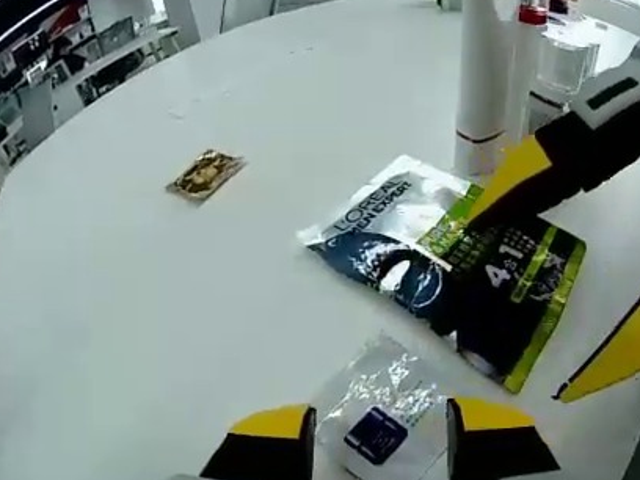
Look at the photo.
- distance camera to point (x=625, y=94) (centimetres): 7.8
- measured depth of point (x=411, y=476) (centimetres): 11.6
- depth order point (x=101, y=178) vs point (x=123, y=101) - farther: point (x=123, y=101)
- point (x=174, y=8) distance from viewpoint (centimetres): 213.9
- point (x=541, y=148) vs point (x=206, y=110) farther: point (x=206, y=110)
